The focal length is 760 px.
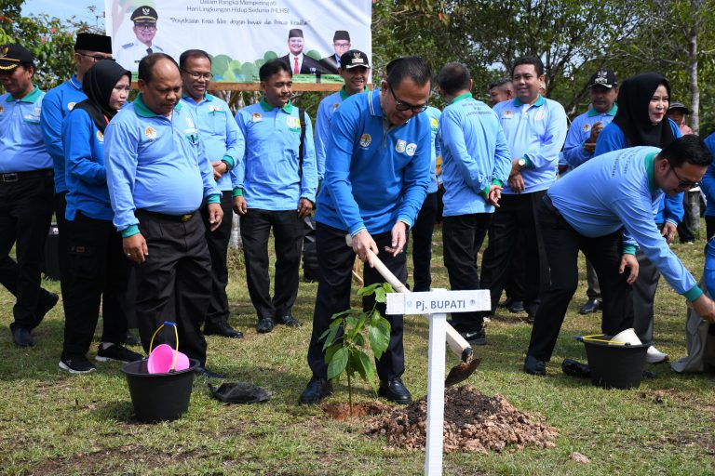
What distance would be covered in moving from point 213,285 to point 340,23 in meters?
3.54

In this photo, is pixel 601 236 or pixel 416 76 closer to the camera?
pixel 416 76

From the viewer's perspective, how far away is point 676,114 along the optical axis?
9953 mm

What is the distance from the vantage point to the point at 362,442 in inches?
158

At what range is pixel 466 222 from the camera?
21.7 ft

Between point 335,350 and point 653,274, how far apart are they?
113 inches

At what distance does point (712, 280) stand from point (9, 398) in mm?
4811

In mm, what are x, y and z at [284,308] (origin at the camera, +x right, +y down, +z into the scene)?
(-692, 665, 7176)

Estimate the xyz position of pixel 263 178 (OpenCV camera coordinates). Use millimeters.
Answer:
(-871, -545, 6984)

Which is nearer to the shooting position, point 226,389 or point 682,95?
point 226,389

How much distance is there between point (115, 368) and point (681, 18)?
11.9 meters

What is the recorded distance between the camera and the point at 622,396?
16.3ft

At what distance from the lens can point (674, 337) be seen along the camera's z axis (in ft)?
22.3

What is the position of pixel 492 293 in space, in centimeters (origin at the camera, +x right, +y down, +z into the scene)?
(129, 53, 721)

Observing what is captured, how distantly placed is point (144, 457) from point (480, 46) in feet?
58.3

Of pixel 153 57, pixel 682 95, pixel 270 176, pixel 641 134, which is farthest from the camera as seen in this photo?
pixel 682 95

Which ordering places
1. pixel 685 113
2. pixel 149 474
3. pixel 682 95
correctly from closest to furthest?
pixel 149 474 < pixel 685 113 < pixel 682 95

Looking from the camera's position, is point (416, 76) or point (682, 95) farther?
point (682, 95)

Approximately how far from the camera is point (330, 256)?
4684 millimetres

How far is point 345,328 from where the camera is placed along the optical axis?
450cm

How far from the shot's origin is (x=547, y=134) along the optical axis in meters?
7.39

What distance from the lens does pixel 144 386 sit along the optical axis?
4195mm

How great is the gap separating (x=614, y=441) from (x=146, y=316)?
290 centimetres
